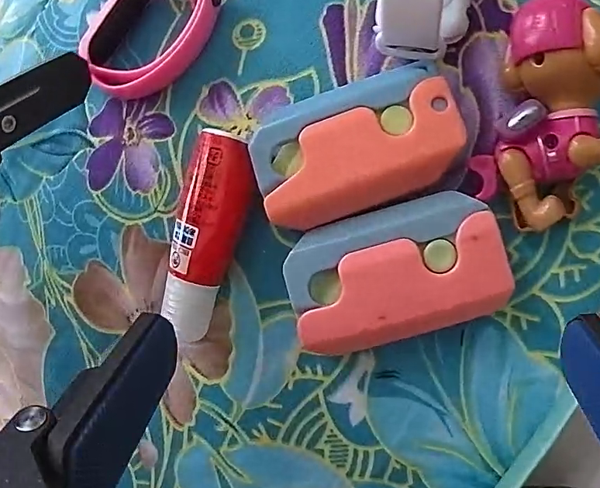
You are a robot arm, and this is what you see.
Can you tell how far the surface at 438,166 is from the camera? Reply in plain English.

I'd say 0.144 m.

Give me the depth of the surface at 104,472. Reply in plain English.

Around 0.079 m.

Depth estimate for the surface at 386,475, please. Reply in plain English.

Close to 0.161 m.

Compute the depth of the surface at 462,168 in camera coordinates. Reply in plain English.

It's roughly 0.149 m from the lens.

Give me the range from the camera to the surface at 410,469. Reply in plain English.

It's 0.159 m away.

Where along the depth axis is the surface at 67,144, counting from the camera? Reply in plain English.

Close to 0.196 m.

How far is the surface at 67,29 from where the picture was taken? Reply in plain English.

0.198 m from the camera.

